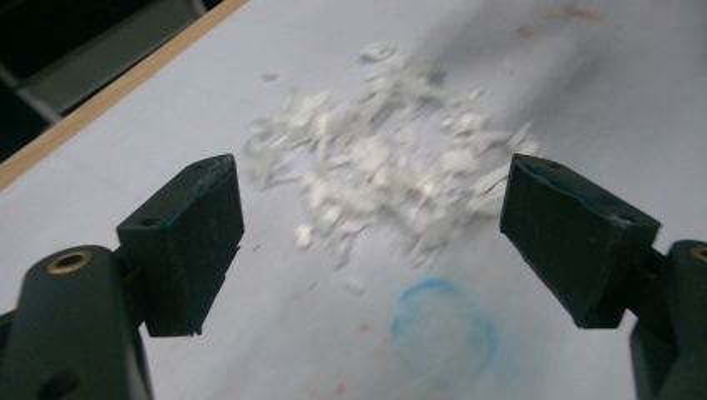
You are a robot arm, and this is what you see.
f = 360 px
The point at (109,259) — depth? Roughly is fine.
About 7 cm
Depth estimate for the point at (337,147), please. Roughly is fine.
About 26 cm
How far are the point at (356,74) and the point at (337,147) from each other? Roughly is fine.
About 9 cm
